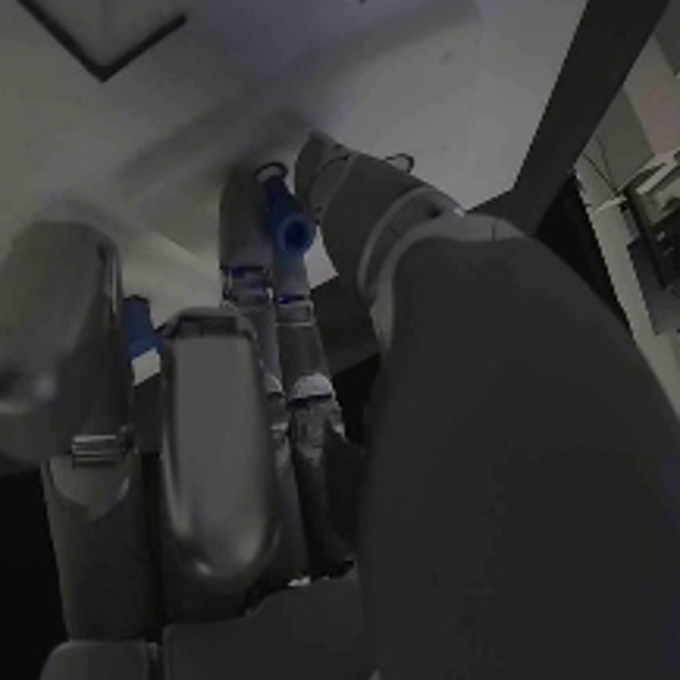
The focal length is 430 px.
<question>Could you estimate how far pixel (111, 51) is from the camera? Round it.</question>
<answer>6 centimetres.</answer>
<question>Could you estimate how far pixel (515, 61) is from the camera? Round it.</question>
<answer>13 centimetres.</answer>
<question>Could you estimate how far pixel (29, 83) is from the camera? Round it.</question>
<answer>7 centimetres.</answer>
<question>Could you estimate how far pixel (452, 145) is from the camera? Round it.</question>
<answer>15 centimetres.</answer>
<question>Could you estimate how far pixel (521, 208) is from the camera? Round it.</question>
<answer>31 centimetres.</answer>
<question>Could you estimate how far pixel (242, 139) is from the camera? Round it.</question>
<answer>11 centimetres.</answer>
